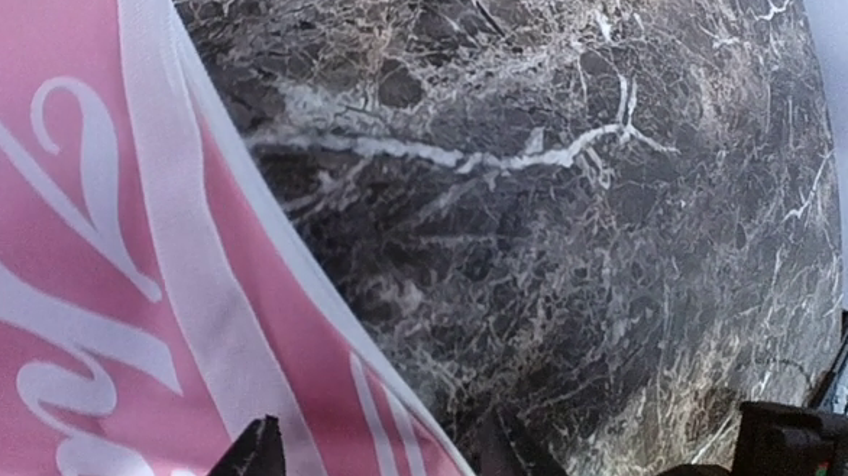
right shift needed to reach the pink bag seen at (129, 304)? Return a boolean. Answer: False
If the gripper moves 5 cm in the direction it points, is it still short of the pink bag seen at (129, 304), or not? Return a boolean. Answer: False
